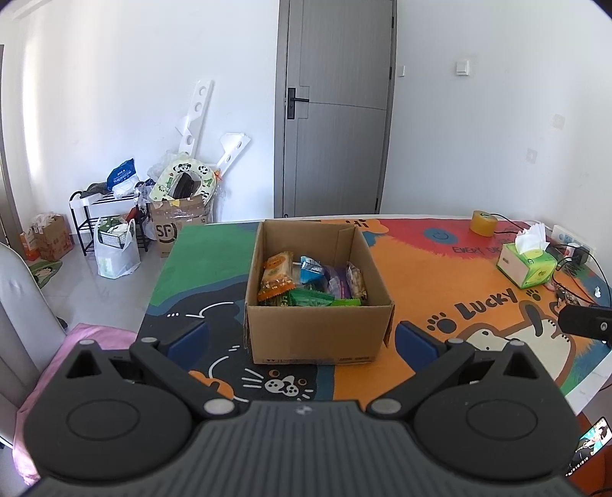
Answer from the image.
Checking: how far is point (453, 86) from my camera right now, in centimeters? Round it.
I'd say 115 centimeters.
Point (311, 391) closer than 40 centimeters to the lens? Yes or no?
Yes
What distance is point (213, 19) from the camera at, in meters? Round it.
Estimated at 1.33 meters.
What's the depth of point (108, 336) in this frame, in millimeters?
Its depth is about 634 millimeters.
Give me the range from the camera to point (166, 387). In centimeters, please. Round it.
I'd estimate 7 centimeters.
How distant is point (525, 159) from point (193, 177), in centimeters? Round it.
Best guess: 174 centimeters.
